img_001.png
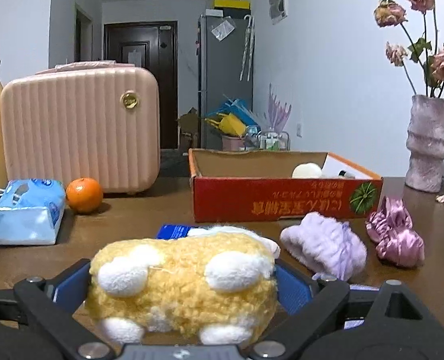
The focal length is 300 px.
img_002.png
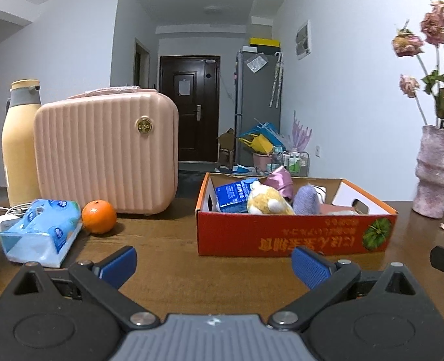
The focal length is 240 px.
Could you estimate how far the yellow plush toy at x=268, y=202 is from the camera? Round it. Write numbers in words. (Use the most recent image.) one foot
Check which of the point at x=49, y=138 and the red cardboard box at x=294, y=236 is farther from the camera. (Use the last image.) the point at x=49, y=138
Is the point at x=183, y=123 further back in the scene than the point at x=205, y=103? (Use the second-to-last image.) yes
